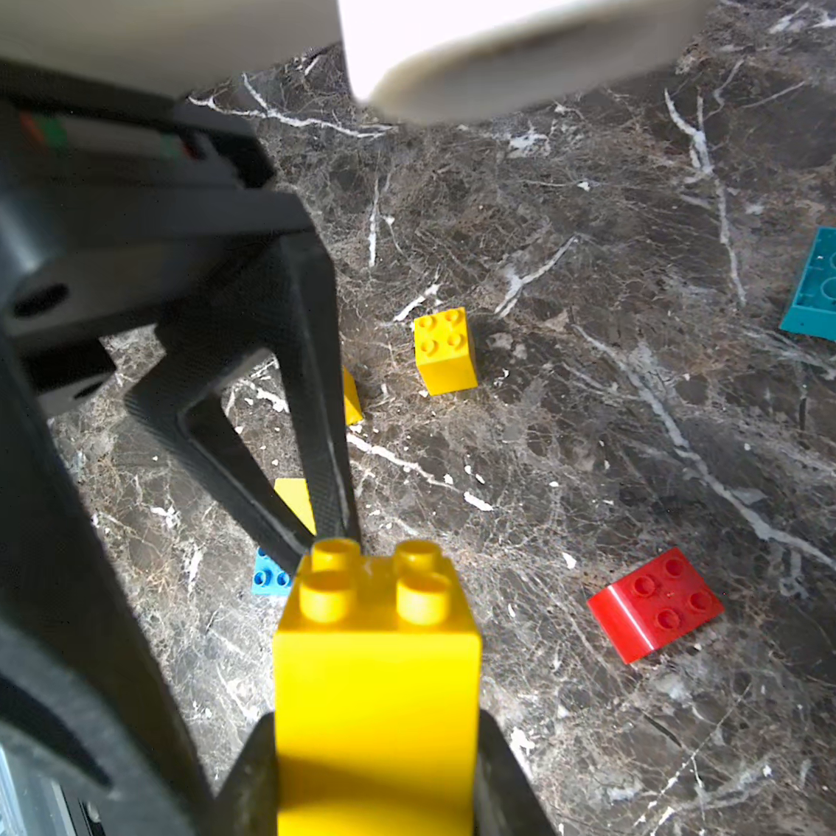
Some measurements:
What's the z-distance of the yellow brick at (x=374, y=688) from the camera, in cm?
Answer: 7.6 centimeters or so.
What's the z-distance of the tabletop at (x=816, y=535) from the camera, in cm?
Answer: 23.5 centimeters or so.
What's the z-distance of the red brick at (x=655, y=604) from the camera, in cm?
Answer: 23.2 centimeters or so.
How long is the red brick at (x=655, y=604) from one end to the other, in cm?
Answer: Probably 5.0 centimeters.
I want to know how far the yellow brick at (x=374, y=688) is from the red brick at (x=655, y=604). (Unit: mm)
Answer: They're about 208 millimeters apart.
